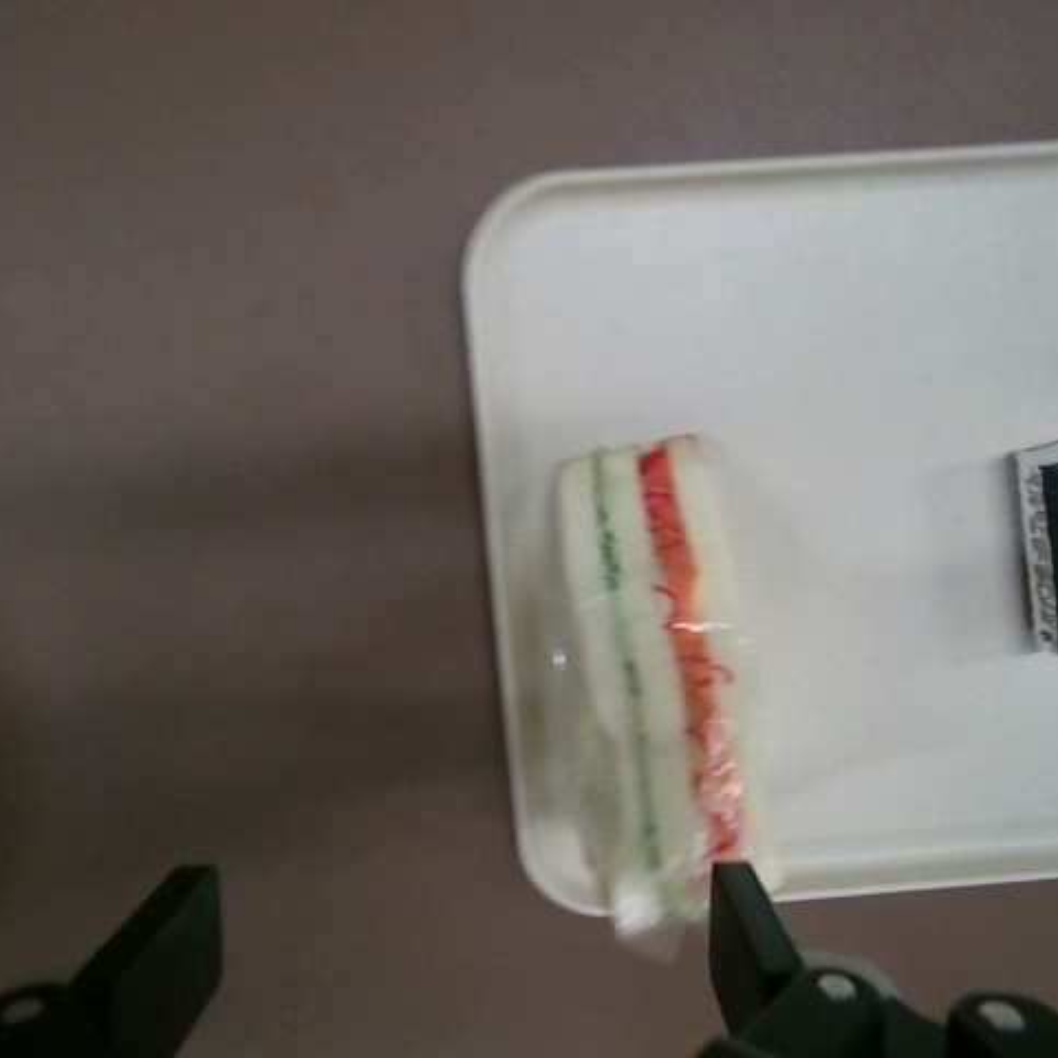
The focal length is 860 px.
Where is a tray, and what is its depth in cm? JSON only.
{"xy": [876, 325], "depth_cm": 28.8}
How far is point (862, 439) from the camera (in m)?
0.298
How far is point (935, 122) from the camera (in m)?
0.275
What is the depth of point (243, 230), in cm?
27.6
